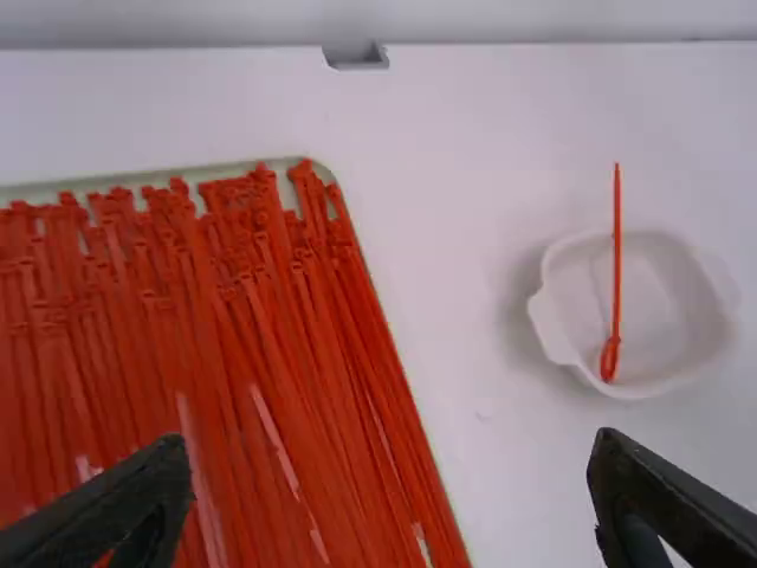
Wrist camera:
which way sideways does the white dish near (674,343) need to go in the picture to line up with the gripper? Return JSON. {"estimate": "left"}
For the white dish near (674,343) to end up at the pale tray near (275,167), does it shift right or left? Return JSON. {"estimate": "left"}
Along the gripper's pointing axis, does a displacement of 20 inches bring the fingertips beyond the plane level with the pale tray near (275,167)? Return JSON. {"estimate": true}
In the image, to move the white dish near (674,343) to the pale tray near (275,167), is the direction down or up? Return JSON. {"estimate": "up"}
